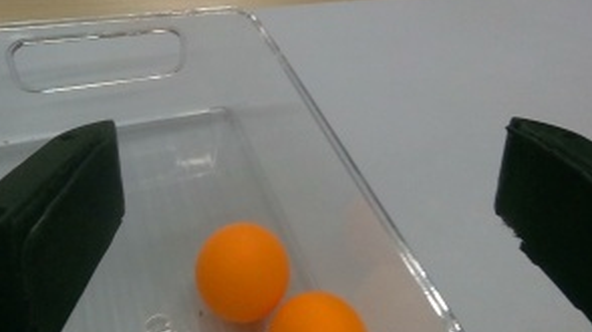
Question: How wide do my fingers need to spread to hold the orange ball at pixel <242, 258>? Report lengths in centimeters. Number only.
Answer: 3.9

